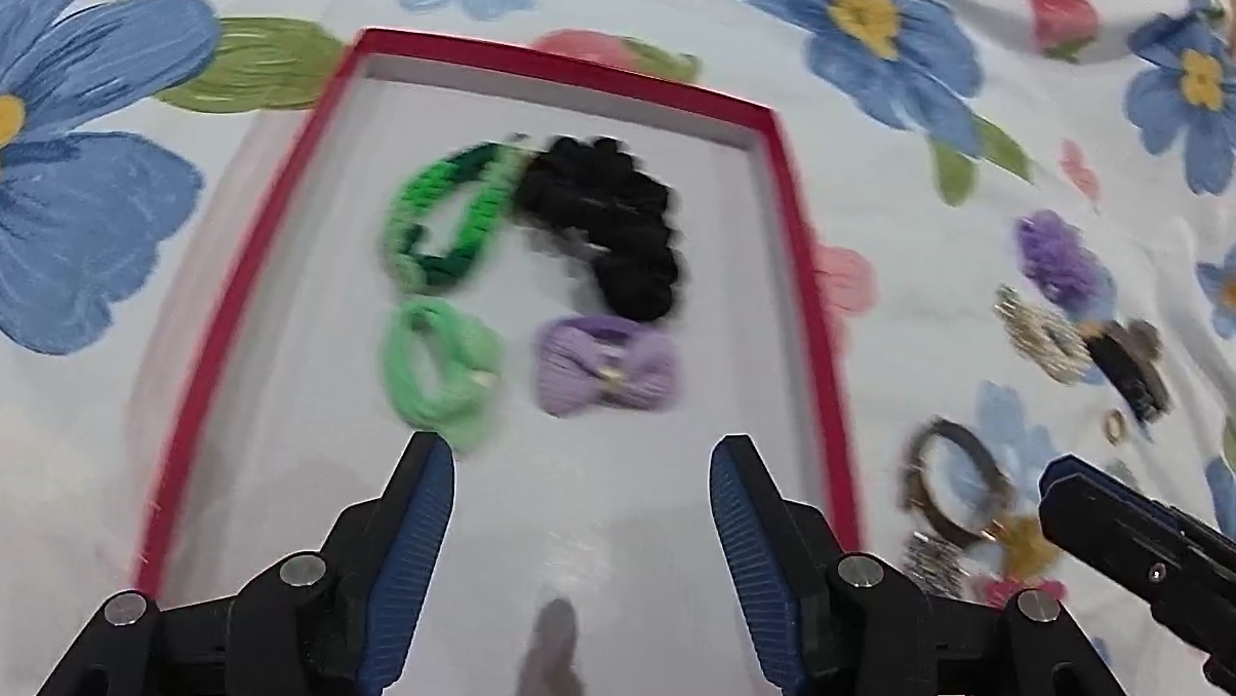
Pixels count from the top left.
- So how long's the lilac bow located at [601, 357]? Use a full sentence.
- The maximum extent of the lilac bow located at [601, 357] is roughly 0.049 m.
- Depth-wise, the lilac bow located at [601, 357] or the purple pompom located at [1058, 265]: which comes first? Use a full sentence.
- From the camera's viewpoint, the closer of the lilac bow located at [601, 357] and the purple pompom located at [1058, 265] is the lilac bow.
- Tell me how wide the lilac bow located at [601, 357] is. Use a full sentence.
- The lilac bow located at [601, 357] is approximately 0.032 m in width.
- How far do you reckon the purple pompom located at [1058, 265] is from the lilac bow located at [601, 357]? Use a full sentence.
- In the real scene, the purple pompom located at [1058, 265] and the lilac bow located at [601, 357] are separated by 0.361 m, point to point.
